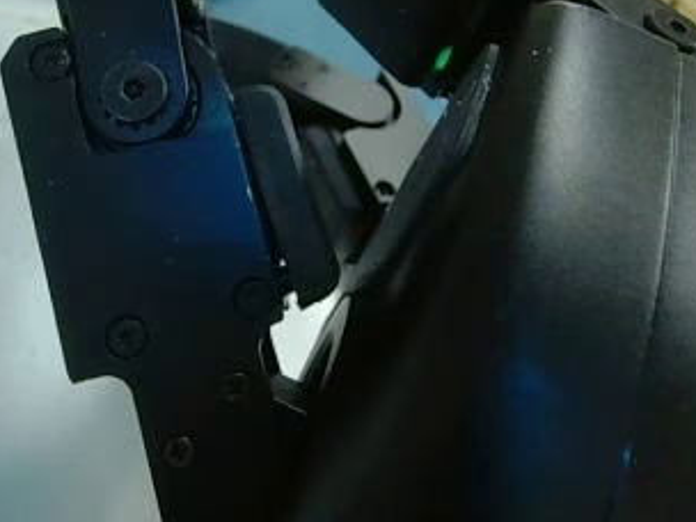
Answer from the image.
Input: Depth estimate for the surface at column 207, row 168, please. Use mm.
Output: 72 mm or so.
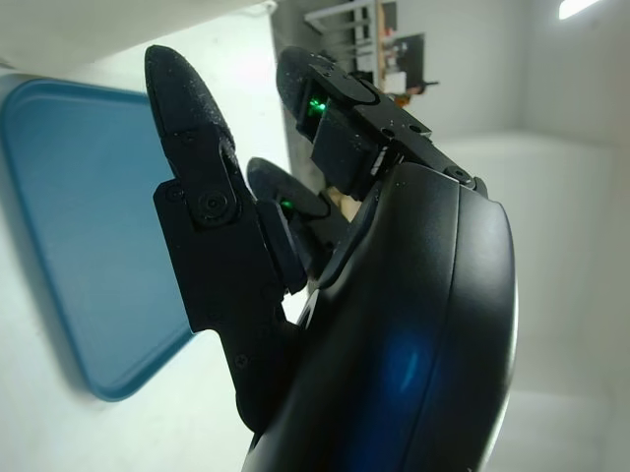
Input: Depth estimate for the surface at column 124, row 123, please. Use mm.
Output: 246 mm or so.
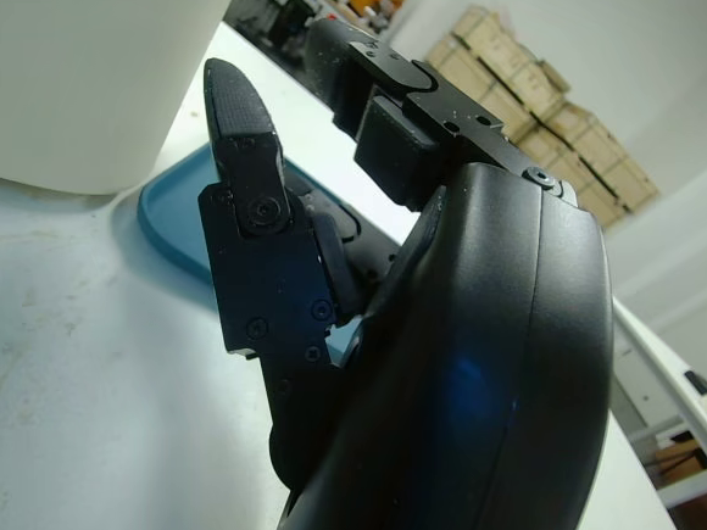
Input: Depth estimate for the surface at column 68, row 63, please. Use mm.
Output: 122 mm or so.
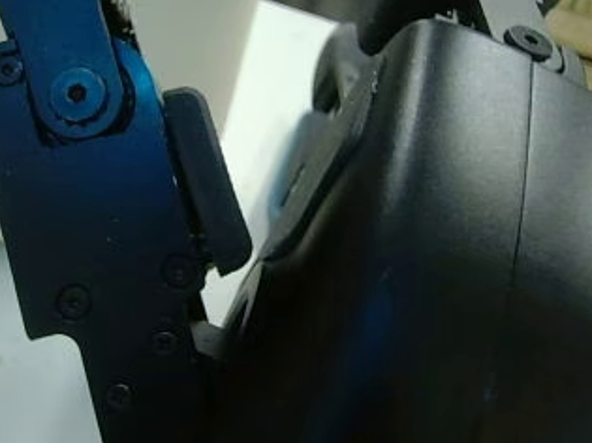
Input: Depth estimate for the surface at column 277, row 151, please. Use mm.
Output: 350 mm or so.
